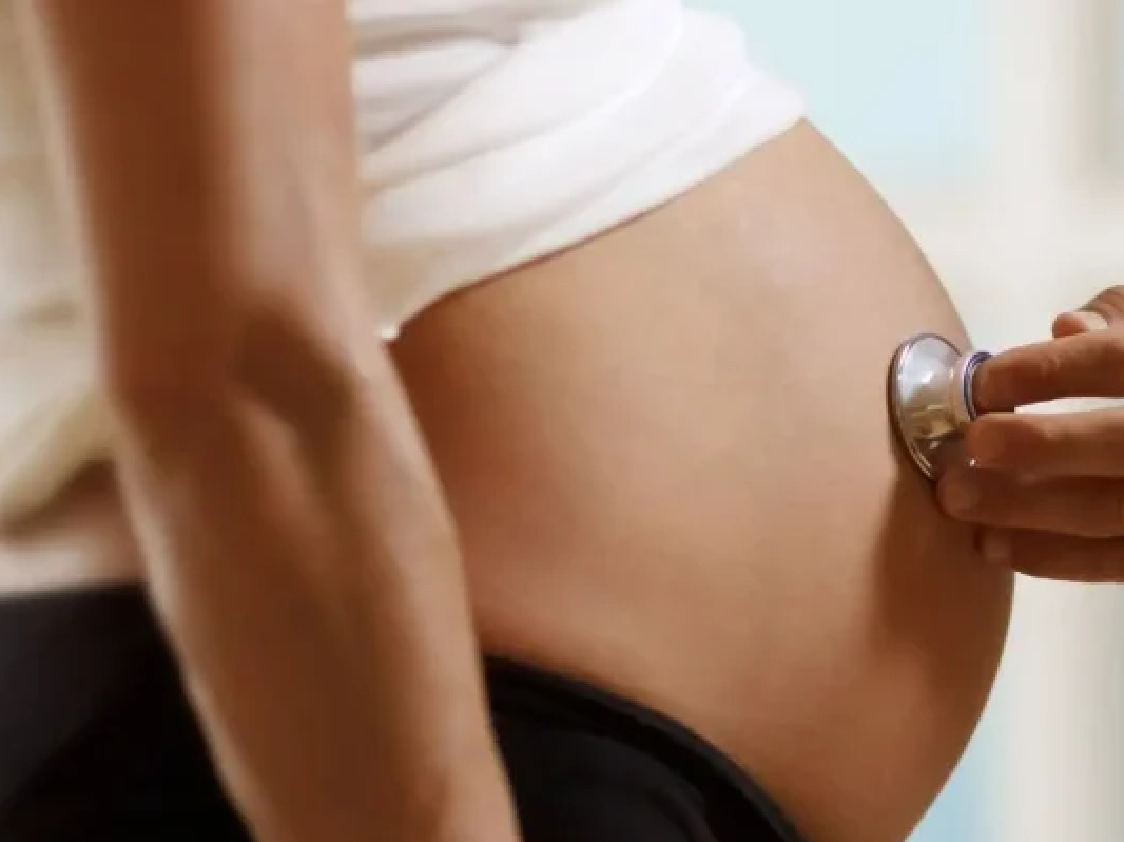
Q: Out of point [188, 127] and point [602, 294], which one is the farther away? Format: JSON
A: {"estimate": "point [602, 294]"}
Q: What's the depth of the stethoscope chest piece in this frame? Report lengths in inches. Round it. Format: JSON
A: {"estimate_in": 33}
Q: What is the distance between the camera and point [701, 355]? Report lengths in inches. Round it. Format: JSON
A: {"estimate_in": 31}
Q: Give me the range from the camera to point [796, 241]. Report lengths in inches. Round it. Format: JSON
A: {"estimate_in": 32}
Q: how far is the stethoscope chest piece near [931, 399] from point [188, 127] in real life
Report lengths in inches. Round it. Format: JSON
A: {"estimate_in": 11}
